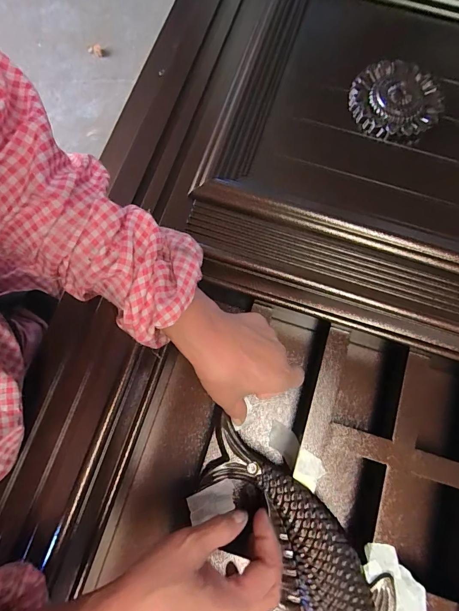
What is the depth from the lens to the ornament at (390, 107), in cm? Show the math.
Opposite edges: (347, 102), (443, 102)
True size across the view ≈ 12.5 cm
Size in the image = 443 − 347 = 96 px
Focal length ≈ 330 px
Depth = focal length × true size / size in the image = 330 × 12.5 / 96 = 43.0 cm
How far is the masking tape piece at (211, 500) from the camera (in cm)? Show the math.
Opposite edges: (188, 509), (234, 489)
True size across the view ≈ 5.1 cm
Size in the image = √((234 − 188)² + (509 − 489)²) = 50 px
Depth = focal length × true size / size in the image = 330 × 5.1 / 50 = 33.7 cm
